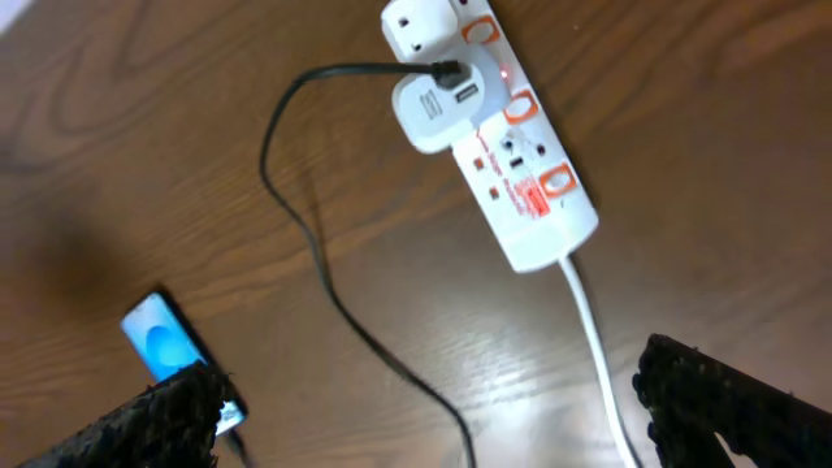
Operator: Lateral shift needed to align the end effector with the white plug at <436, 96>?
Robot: 1.3 centimeters right
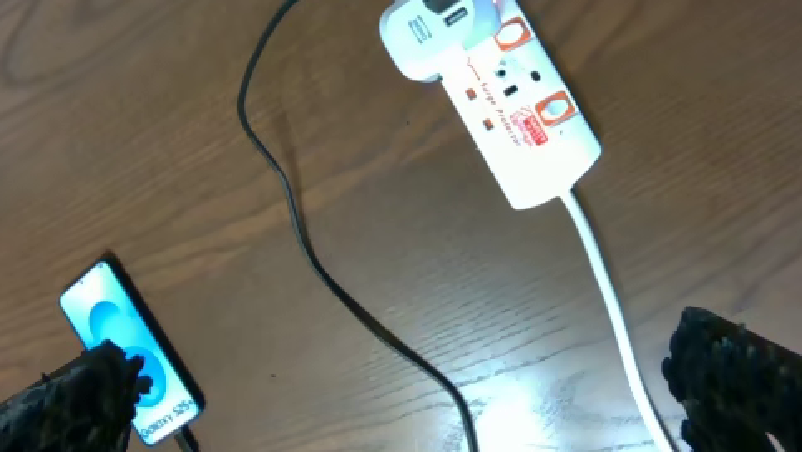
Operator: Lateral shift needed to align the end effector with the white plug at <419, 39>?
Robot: 2.1 centimeters right
